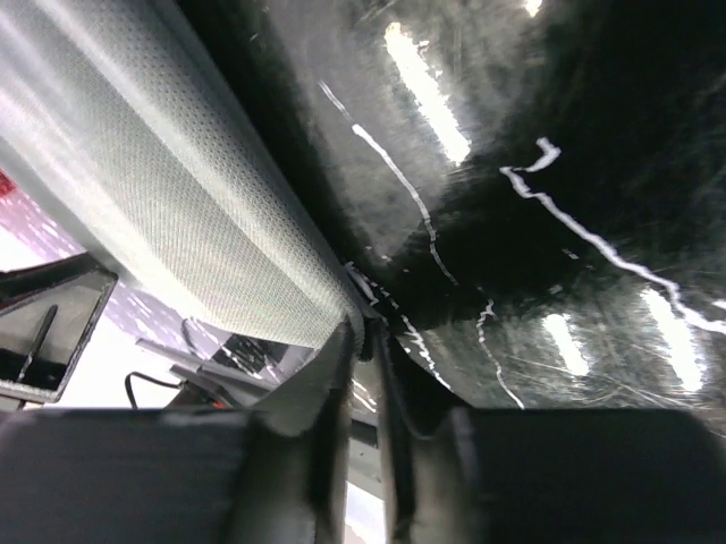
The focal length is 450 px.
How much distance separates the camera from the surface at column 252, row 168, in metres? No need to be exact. I'd estimate 0.11 metres.
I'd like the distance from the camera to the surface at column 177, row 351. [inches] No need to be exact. Around 21 inches.
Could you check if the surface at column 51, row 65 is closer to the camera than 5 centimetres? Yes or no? No.
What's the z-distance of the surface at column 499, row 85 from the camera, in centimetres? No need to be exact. Around 7 centimetres.
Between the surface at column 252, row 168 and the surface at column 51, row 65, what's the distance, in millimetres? It comes to 60 millimetres.
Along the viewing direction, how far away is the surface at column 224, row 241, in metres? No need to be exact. About 0.14 metres.
